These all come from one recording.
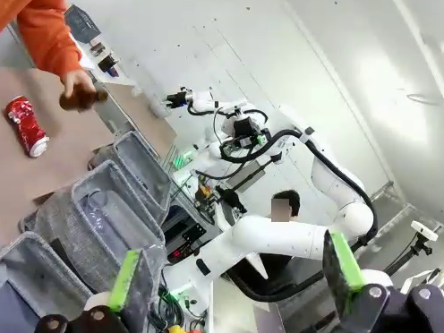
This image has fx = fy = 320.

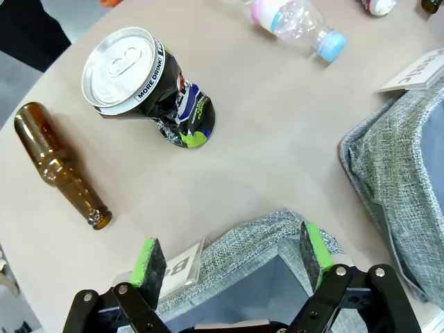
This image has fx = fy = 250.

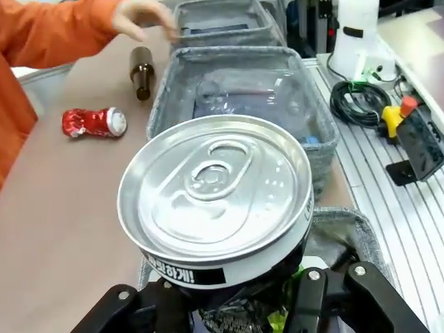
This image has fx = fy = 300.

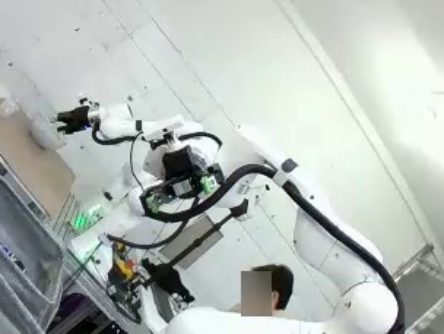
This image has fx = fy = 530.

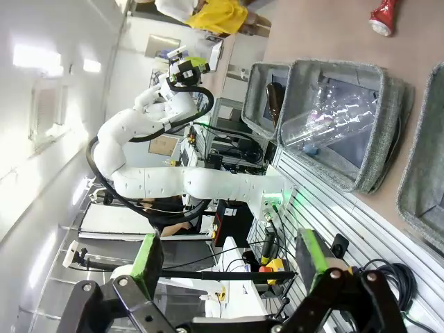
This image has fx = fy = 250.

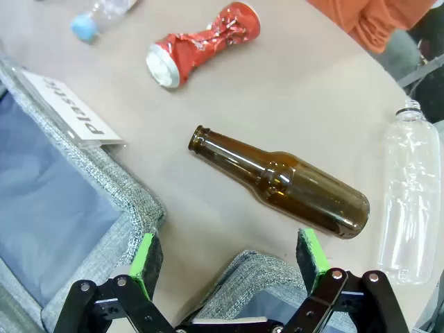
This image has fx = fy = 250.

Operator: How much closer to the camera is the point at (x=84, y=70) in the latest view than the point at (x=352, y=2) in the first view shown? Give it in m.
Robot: 1.87 metres.
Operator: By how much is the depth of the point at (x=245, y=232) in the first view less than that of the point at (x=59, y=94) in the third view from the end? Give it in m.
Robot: 2.36 metres.
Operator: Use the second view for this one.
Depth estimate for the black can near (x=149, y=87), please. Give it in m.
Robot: 0.13 metres.
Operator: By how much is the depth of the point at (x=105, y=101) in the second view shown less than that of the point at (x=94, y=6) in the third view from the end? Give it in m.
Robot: 3.09 metres.
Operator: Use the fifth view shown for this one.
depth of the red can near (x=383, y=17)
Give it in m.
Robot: 0.35 metres.
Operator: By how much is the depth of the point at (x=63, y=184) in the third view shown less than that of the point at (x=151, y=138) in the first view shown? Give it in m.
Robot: 1.59 metres.
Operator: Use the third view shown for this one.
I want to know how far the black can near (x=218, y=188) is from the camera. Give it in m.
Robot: 0.10 metres.
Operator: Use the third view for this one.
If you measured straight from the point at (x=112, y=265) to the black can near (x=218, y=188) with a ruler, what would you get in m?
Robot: 0.30 metres.
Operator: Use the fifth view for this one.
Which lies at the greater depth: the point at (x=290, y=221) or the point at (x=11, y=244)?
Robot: The point at (x=11, y=244).
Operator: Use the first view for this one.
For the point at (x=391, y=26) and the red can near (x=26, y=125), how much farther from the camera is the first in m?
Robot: 1.36 metres.
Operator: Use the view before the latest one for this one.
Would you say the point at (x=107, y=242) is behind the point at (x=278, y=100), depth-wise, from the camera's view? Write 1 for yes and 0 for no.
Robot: 1
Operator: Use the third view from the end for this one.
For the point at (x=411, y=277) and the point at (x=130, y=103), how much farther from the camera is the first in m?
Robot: 0.54 metres.
